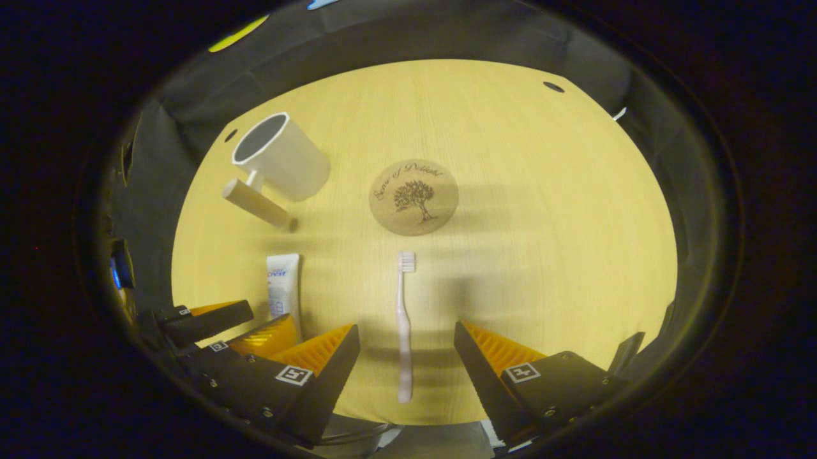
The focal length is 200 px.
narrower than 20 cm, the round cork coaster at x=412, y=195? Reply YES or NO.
YES.

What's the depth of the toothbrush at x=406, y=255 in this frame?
199 mm.

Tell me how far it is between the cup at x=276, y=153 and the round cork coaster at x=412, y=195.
151 mm.

